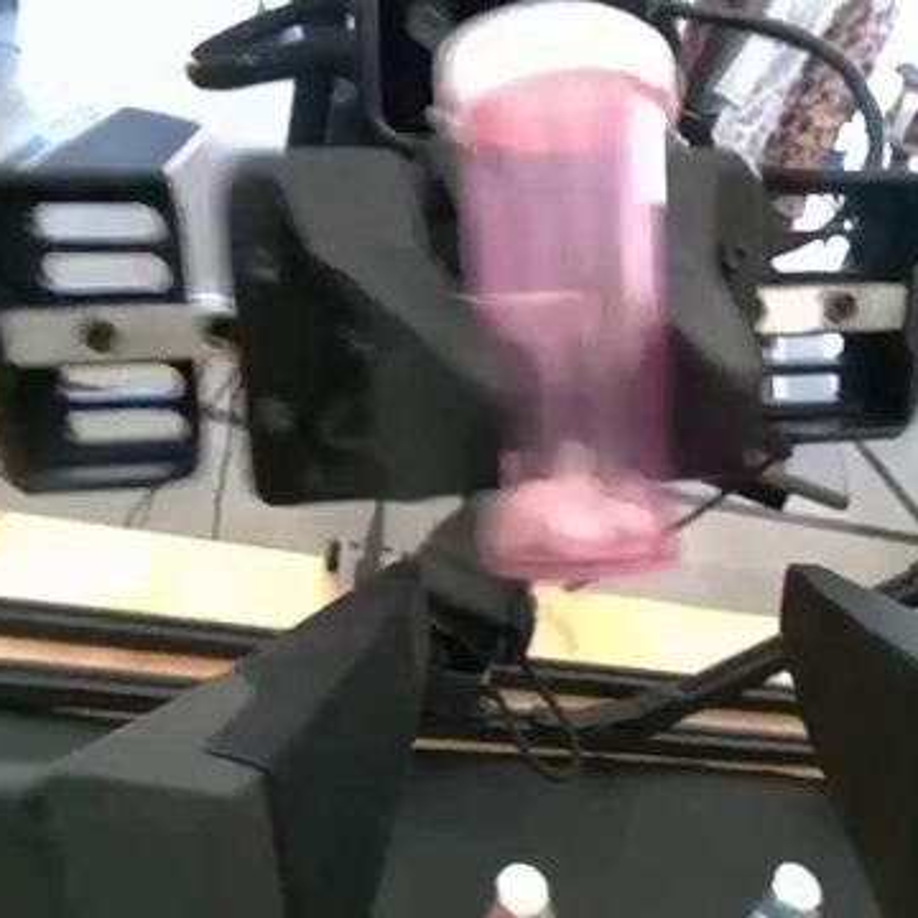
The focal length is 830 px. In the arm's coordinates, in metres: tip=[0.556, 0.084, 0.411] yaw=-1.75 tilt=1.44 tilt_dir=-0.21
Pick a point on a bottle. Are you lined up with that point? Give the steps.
Bottle: at (564, 304)
Where the gripper would land if it went straight down: (600, 611)
Error right in the image ≈ -0.015 m
Error up in the image ≈ 0.001 m
Image right, in the arm's axes = (cos(yaw), sin(yaw)) = (cos(-1.75), sin(-1.75)) = (-0.178, -0.984)
Image up, in the arm's axes = (-sin(yaw), cos(yaw)) = (0.984, -0.178)
Move = error right × image right + error up × image up = -0.015 × (-0.178, -0.984) + 0.001 × (0.984, -0.178) = (0.004, 0.015) m
New position = tip + move = (0.556, 0.084) + (0.004, 0.015) = (0.560, 0.099) m
Distance to move = √(0.004² + 0.015²) = 0.016 m
Lined up (within 0.02 m)? 0.016 < 0.02, so yes
